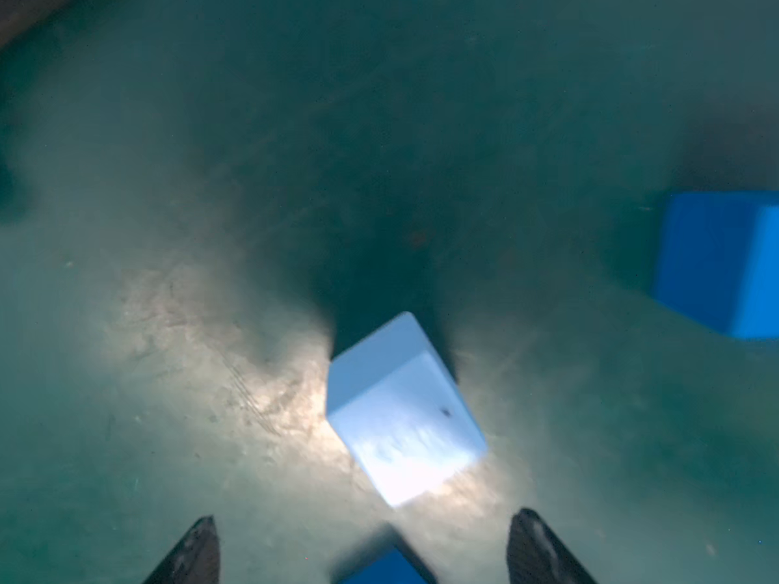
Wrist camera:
Q: Let's figure out how wide the light-blue block seen at (398, 415) is. I need it in cm. A rough figure will do.
A: 3 cm.
